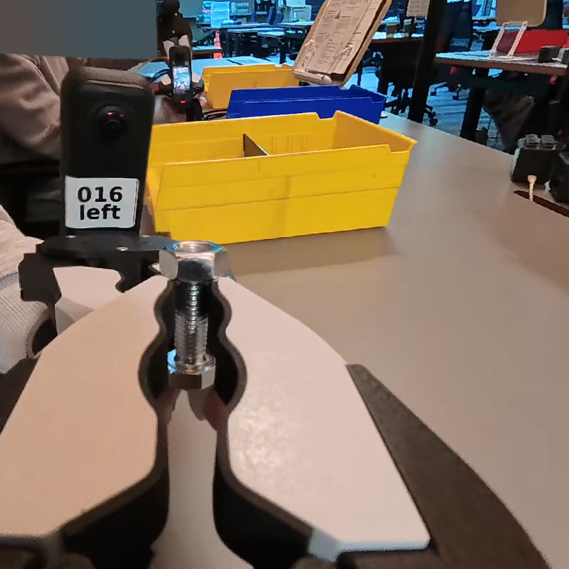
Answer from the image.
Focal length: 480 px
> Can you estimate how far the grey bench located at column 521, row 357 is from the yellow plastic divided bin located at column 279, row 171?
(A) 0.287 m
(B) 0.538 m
A
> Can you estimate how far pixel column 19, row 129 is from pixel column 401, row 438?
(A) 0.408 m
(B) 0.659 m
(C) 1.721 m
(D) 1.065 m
D
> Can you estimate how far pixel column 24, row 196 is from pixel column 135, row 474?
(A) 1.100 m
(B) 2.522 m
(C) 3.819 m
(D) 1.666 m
A
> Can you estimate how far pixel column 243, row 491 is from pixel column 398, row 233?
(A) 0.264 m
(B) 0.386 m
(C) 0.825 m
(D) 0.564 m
D
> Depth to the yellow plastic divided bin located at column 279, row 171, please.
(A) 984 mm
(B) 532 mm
B
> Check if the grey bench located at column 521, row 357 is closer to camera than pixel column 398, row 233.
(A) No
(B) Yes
B
